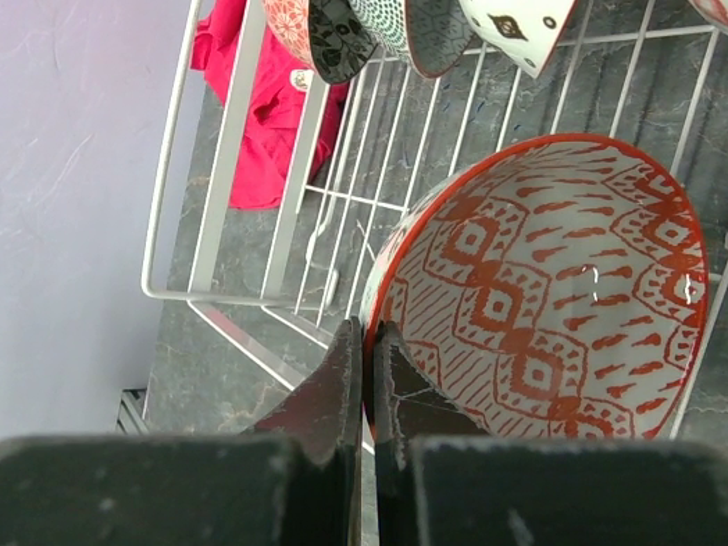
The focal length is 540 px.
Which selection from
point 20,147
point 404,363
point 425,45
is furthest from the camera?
point 20,147

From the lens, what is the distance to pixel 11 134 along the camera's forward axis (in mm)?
614

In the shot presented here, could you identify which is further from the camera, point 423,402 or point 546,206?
point 546,206

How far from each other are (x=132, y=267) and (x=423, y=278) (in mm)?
656

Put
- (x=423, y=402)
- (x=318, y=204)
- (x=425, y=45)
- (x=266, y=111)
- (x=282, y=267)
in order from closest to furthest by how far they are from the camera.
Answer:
(x=423, y=402)
(x=425, y=45)
(x=282, y=267)
(x=318, y=204)
(x=266, y=111)

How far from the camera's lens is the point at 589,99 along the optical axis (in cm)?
25.8

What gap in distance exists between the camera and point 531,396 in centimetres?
18.6

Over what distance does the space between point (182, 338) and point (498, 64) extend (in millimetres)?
467

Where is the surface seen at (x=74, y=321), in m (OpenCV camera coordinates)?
(-0.376, 0.063, 0.710)

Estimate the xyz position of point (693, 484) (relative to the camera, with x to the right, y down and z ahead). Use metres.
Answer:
(0.020, 0.013, 0.032)

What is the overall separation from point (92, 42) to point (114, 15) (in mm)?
41

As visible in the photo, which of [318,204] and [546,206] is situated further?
[318,204]

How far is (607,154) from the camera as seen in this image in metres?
0.159

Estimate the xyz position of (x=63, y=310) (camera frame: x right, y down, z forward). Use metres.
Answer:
(-0.384, 0.048, 0.698)

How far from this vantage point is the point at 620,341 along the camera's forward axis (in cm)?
19.0

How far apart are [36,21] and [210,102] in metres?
0.199

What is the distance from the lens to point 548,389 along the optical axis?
0.614 feet

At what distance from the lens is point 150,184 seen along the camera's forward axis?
71.6 centimetres

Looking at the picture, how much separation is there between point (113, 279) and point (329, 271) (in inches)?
17.82

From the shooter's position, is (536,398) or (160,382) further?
(160,382)

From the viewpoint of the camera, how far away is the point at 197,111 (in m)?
0.670

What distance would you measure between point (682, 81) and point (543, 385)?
14.6 centimetres

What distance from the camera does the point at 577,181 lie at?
6.74 inches
